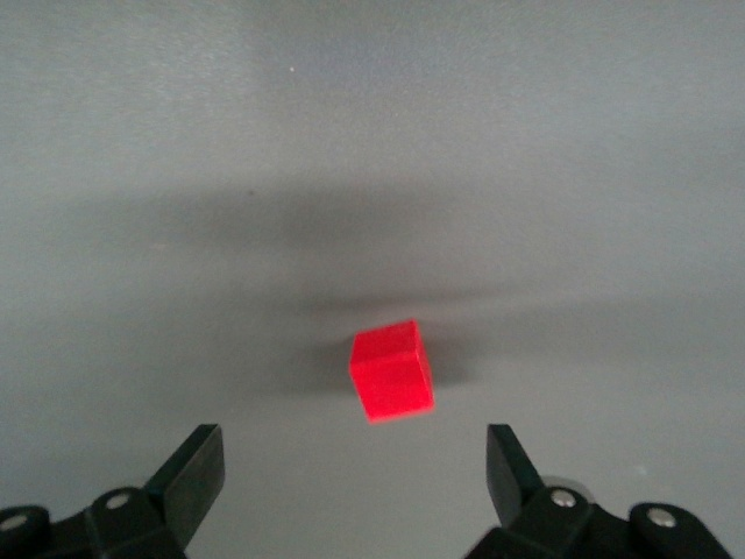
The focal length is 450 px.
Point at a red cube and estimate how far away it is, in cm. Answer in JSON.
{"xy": [392, 370], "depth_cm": 21.3}
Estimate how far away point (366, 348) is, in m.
0.229
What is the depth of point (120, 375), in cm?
26.8
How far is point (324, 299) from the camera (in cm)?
24.5
